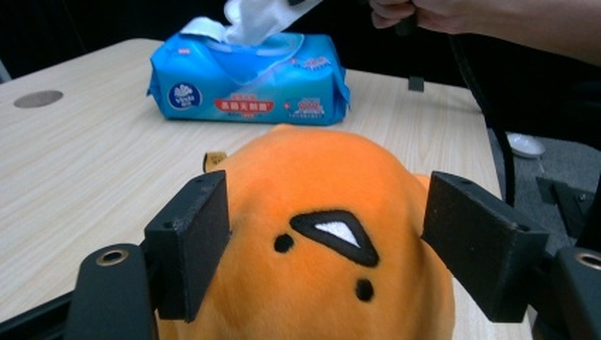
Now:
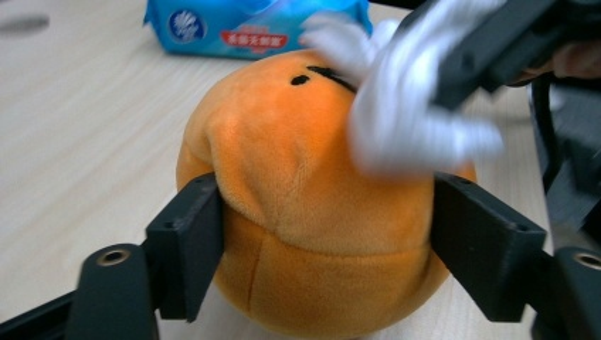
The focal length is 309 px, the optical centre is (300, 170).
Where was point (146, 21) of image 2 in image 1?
[149, 93]
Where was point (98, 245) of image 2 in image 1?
hidden
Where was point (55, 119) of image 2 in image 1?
[62, 180]
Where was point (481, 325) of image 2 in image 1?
out of view
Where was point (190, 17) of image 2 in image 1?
[188, 88]
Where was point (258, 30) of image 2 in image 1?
[247, 98]
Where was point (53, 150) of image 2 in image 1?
[58, 209]
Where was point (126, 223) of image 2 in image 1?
hidden
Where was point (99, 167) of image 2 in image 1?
[100, 223]
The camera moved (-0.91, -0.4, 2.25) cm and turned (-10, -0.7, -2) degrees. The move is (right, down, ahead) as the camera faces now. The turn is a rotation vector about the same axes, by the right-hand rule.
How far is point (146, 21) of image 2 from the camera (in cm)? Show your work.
Match in image 1: (149, 93)
Lens distortion: small
Without the rotation = (149, 93) rotated by (10, 0.7, 2) degrees = (148, 28)
Parallax in y = 28 - 21 = 7 px, too small to triangulate
Depth ~ 28.3 cm
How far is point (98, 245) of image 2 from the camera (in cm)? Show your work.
Match in image 1: hidden, so can't triangulate
Depth ~ 17.1 cm
